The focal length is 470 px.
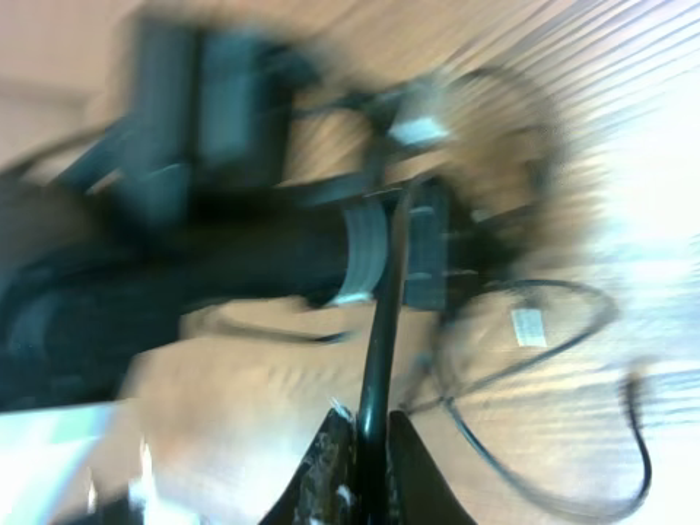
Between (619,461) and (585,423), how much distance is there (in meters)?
0.035

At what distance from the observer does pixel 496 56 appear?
1.254ft

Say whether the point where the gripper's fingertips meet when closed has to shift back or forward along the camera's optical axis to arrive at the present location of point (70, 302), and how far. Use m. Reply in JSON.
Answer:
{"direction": "forward", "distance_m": 0.066}

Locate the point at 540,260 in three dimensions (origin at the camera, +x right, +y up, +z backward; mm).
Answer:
(156, 2, -378)

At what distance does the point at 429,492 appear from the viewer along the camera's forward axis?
62 mm

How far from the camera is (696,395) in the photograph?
1.028ft

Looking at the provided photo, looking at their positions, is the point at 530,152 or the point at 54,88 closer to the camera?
the point at 530,152

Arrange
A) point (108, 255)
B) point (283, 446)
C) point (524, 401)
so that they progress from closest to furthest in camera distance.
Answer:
point (108, 255)
point (524, 401)
point (283, 446)

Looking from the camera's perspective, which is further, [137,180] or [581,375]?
[581,375]

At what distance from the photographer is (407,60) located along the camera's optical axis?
1.450 ft

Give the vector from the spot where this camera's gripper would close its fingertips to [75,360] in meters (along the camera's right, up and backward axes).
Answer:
(-0.100, 0.001, -0.073)

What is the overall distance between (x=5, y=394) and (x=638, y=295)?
14.36 inches

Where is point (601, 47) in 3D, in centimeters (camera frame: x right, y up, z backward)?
(18.2, 15.6, -32.8)

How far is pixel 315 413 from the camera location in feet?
1.951

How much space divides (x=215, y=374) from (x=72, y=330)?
0.616 meters

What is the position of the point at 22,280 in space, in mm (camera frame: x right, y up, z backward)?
(-100, -6, -151)

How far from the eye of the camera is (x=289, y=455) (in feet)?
2.112

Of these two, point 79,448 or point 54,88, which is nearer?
point 79,448

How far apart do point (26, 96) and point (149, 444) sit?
703mm

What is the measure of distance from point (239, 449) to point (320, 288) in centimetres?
58.3

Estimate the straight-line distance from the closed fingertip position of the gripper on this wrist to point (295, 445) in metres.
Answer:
0.580

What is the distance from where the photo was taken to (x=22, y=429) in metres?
0.168

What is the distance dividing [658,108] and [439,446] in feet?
1.163

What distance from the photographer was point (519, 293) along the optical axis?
1.292 feet

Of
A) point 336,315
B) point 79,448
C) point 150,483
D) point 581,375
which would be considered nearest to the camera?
point 79,448

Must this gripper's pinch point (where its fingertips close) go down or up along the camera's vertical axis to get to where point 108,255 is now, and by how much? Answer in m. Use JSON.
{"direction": "up", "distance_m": 0.037}

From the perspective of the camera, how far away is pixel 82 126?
985mm
